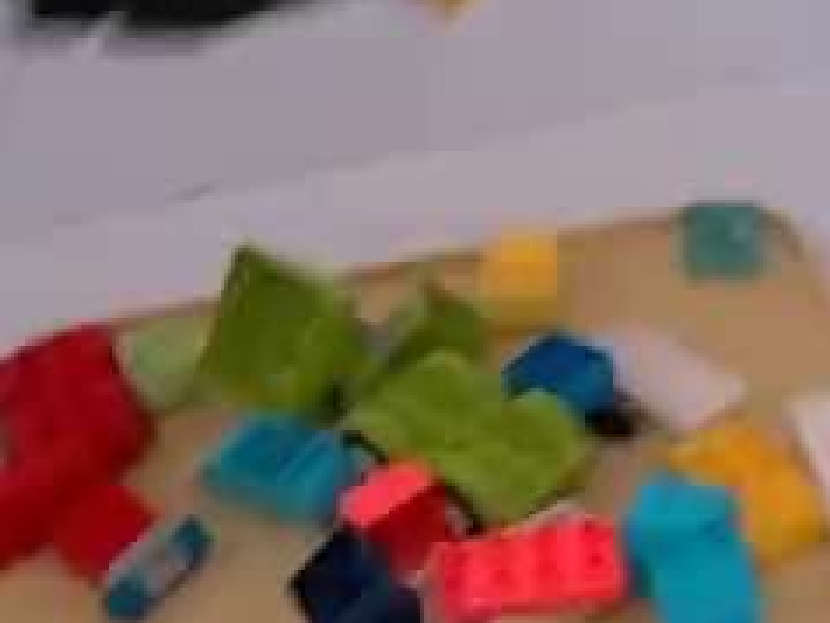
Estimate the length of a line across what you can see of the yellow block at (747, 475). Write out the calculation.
Real size ≈ 5.7 cm
Endpoints: (708, 432), (812, 545)
Size in pixels = √((812 - 708)² + (545 - 432)²) = 154 px
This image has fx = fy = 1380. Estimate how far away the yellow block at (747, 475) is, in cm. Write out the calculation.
Distance from the camera = focal length × real size / size in pixels = 1380 × 5.7 / 154 = 51.1 cm
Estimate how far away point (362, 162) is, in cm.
77.1
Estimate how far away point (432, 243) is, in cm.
69.1
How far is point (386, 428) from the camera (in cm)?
53.4
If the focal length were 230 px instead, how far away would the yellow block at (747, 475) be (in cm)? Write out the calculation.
Distance from the camera = focal length × real size / size in pixels = 230 × 5.7 / 154 = 8.5 cm
